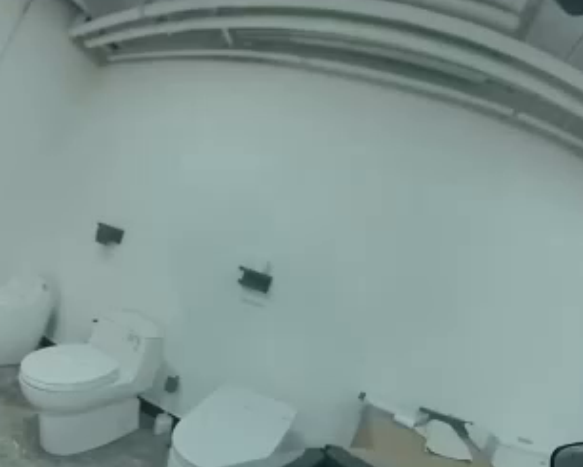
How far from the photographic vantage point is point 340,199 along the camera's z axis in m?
1.628

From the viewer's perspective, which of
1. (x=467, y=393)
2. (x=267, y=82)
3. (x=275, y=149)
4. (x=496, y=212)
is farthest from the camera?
(x=267, y=82)

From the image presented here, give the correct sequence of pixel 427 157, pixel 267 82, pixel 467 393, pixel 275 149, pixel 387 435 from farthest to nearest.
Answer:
pixel 267 82
pixel 275 149
pixel 427 157
pixel 467 393
pixel 387 435

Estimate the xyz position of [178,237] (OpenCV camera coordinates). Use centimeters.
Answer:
(-71.3, 0.6, 179.8)

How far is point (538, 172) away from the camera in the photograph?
1430mm

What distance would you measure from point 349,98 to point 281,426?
1.888 m

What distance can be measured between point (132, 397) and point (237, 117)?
1.819m

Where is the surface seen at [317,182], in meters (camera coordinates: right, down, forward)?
(0.145, -0.297, 1.684)

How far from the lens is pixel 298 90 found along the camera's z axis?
189.4 centimetres

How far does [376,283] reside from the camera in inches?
57.53

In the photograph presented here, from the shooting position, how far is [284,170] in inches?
68.83

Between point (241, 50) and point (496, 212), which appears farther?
point (241, 50)

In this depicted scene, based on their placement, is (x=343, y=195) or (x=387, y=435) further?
(x=343, y=195)

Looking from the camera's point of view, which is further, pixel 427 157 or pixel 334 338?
pixel 427 157

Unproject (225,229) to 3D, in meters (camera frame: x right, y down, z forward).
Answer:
(-0.390, -0.029, 1.733)

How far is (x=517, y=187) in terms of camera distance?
4.705 feet

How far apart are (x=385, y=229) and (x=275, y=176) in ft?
2.337

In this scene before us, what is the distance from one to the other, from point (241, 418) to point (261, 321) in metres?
0.577

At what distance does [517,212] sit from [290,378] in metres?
1.595

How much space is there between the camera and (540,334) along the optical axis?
1188 millimetres

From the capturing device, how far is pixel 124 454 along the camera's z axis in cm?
109.1

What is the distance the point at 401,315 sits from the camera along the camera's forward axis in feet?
4.554

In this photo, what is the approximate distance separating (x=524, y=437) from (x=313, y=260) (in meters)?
1.597
